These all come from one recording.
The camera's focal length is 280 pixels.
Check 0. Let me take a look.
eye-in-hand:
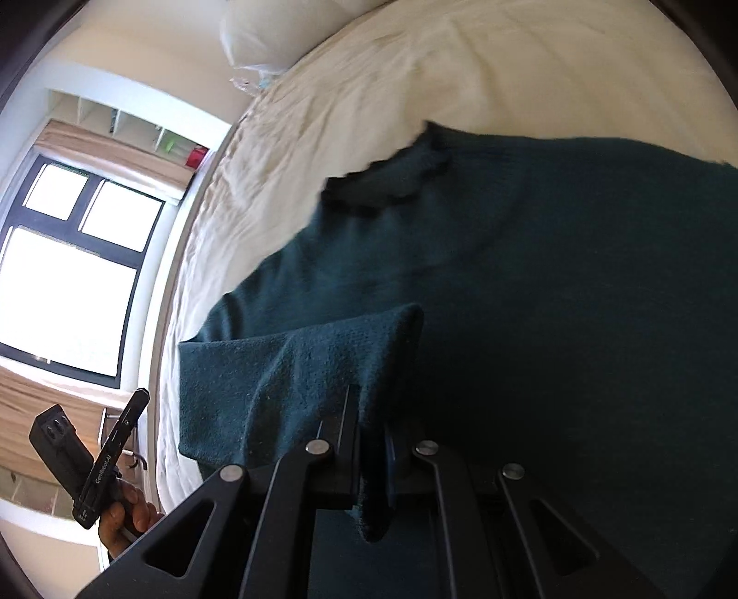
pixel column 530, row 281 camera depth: 96 millimetres.
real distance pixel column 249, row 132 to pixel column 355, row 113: 489 millimetres.
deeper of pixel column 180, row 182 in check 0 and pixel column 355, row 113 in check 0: Pixel column 180, row 182 in check 0.
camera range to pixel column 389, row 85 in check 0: 196 millimetres.
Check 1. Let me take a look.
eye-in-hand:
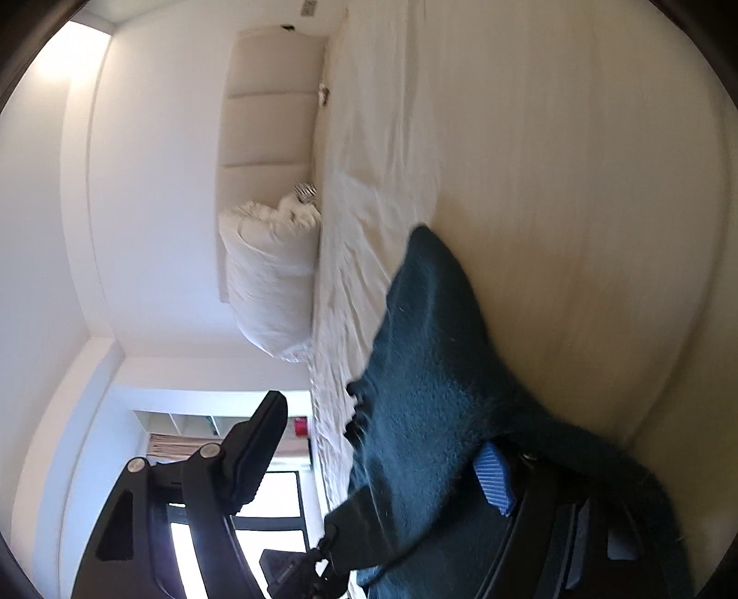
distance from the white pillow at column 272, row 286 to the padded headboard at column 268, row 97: 1197 millimetres.
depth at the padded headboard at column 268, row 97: 1195 millimetres.
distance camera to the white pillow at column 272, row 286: 1067 millimetres.
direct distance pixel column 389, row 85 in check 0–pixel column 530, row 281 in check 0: 230 millimetres.
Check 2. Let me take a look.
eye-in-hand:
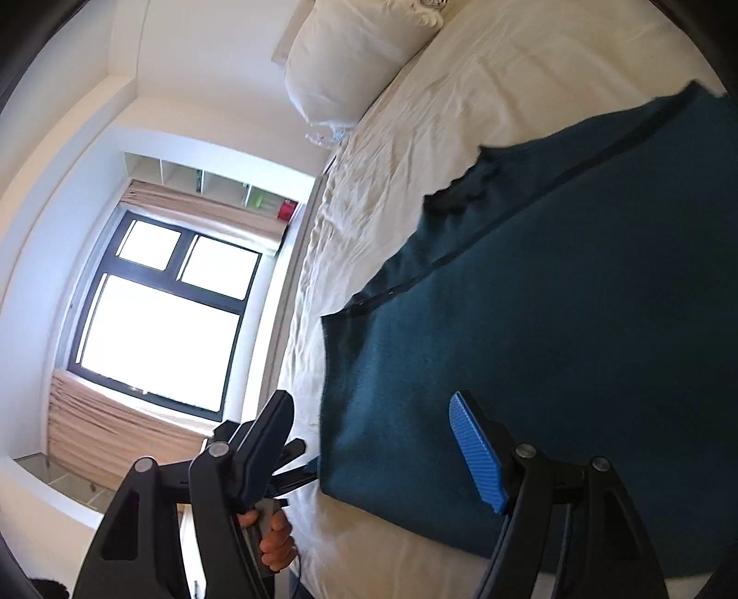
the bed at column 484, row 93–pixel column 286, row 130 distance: 1951 millimetres.
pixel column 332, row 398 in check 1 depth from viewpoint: 649 millimetres.
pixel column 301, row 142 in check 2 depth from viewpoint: 1716 millimetres.
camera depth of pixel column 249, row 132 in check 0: 527 millimetres.
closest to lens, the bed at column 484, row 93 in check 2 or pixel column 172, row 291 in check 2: The bed at column 484, row 93 in check 2.
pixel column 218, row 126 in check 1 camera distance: 1303 millimetres.
